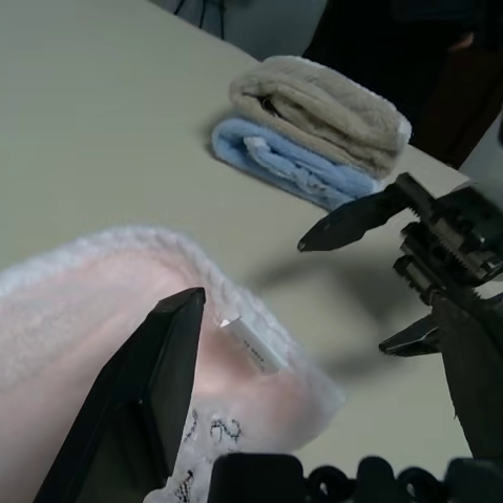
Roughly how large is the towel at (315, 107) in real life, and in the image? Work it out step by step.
Real span ≈ 15.4 cm
Endpoints: (248, 71), (400, 152)
Span in the image = √((400 - 248)² + (152 - 71)²) = 172 px
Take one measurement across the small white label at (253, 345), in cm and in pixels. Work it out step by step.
Real span ≈ 2.7 cm
Endpoints: (229, 321), (278, 370)
Span in the image = √((278 - 229)² + (370 - 321)²) = 69 px
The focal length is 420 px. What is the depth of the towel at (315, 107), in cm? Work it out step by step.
Distance from the camera = focal length · real span / span in the image = 420 · 15.4 / 172 = 37.6 cm
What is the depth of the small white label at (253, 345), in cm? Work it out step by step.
Distance from the camera = focal length · real span / span in the image = 420 · 2.7 / 69 = 16.4 cm
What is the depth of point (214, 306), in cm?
17.0
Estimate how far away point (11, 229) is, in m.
0.245
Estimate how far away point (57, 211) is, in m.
0.270
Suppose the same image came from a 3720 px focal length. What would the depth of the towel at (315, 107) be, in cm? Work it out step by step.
Distance from the camera = focal length · real span / span in the image = 3720 · 15.4 / 172 = 333.1 cm
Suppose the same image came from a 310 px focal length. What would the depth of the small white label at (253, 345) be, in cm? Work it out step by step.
Distance from the camera = focal length · real span / span in the image = 310 · 2.7 / 69 = 12.1 cm
